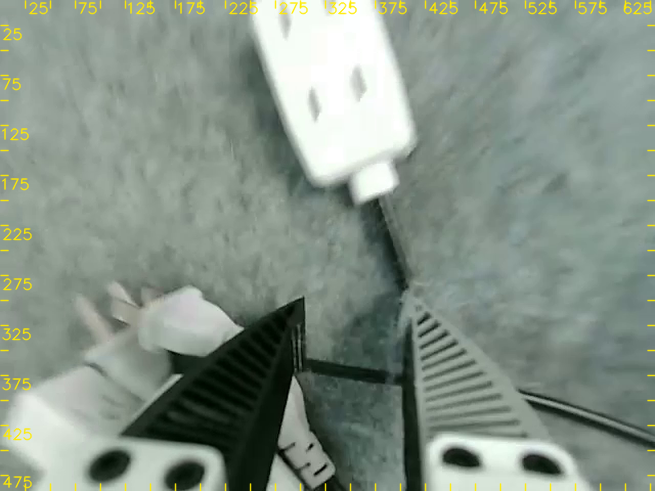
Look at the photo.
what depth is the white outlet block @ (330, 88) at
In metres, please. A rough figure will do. Roughly 0.11 m.
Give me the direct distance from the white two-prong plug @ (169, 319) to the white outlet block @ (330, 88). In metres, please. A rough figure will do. Roughly 0.08 m.
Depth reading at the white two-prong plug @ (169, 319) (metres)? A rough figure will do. Roughly 0.13 m.
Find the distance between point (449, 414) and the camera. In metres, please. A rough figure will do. Roughly 0.08 m.
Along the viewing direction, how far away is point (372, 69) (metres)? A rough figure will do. Roughly 0.11 m.
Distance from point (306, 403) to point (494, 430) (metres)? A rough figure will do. Roughly 0.07 m.
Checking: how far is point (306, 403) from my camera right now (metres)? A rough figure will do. Roughly 0.14 m.
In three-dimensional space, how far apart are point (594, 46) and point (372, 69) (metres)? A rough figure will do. Roughly 0.05 m.
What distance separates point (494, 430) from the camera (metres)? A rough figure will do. Roughly 0.08 m.
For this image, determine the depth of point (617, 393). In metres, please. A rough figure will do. Roughly 0.12 m.
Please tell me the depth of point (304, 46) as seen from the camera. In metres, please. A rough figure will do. Roughly 0.11 m.
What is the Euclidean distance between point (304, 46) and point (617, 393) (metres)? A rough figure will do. Roughly 0.12 m.
